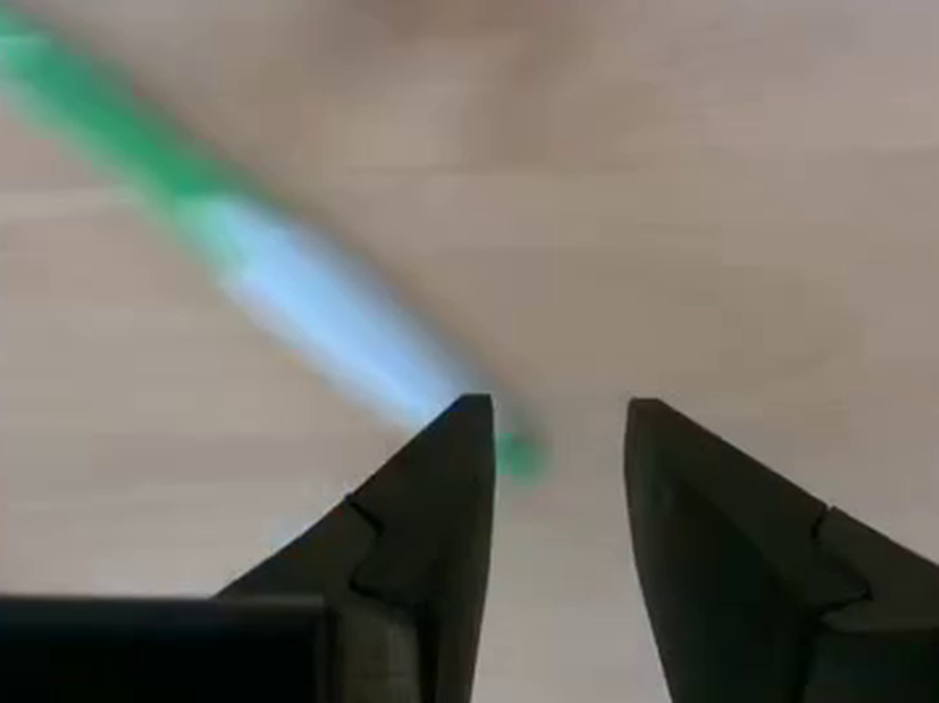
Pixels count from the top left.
in-plane offset from the tool axis to the green-and-white toothbrush seen at (x=308, y=292)	Left by 0.04 meters, then up by 0.01 meters.
fingers to the green-and-white toothbrush seen at (x=308, y=292) forward along the gripper's pointing direction	0.03 meters.
